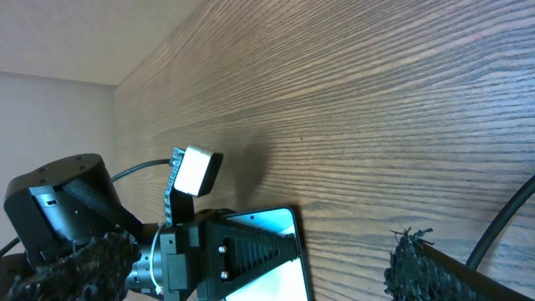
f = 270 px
The phone at pixel (284,219) is on the left or the right of the end effector?

right

Given the gripper's current pointing direction, how far ahead of the fingertips is the phone at pixel (284,219)?

13.0 cm

